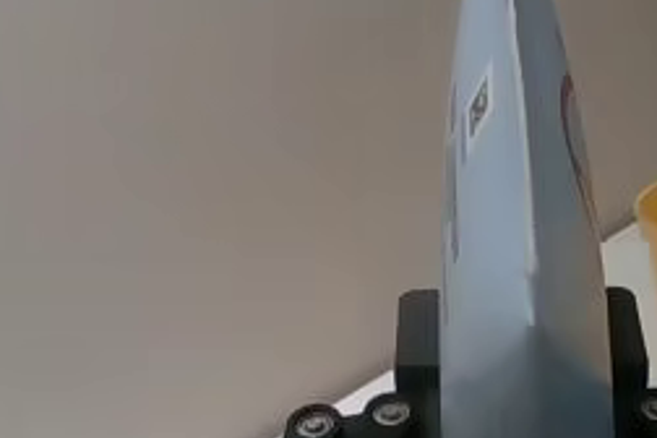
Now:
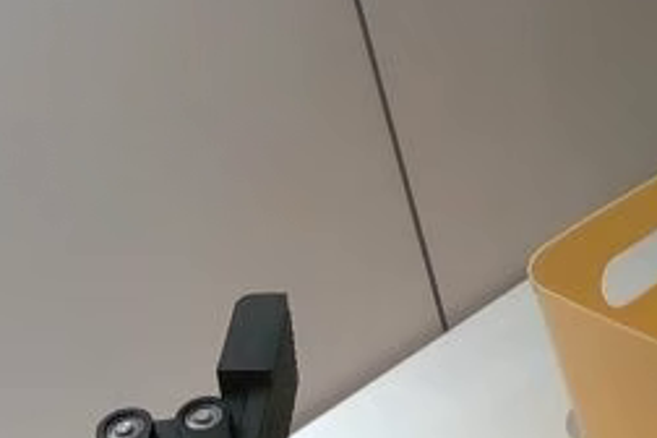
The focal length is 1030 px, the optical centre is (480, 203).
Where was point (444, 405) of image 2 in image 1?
hidden
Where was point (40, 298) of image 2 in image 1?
[177, 224]
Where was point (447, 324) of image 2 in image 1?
hidden
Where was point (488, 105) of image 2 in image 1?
[594, 57]
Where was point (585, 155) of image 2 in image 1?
out of view
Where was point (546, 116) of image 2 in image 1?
[649, 69]
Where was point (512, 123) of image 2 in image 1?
[616, 76]
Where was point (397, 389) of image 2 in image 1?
hidden
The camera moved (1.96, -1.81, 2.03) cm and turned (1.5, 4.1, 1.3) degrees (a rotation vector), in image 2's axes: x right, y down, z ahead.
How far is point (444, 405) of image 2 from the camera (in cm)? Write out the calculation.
Match in image 1: hidden, so can't triangulate
Estimated depth: about 64.9 cm
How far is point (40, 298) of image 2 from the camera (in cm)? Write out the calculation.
Match in image 1: (177, 224)
Lens distortion: small
With the camera's turn undone = (177, 224) rotated by (-1.5, -4.1, -1.3) degrees = (96, 260)
Disparity in x = 96 - 40 = 56 px
Pixels from centre = 96 - 480 = -384 px
Depth = (focal length * move right - pixels from centre * move ahead) / disparity = (1030 * 1.96 - (-384) * 2.03) / 56 = (2018.8 - (-779.52)) / 56 = 2798.32 / 56 = 50.0 cm
